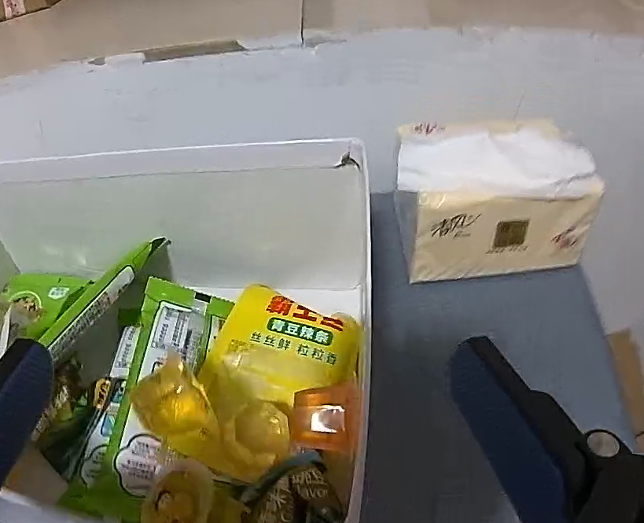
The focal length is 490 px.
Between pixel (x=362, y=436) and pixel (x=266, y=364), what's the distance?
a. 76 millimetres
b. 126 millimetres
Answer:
b
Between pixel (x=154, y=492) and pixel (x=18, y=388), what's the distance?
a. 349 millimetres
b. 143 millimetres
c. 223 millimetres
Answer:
b
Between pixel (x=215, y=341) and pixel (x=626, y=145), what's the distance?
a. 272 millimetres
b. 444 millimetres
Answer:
b
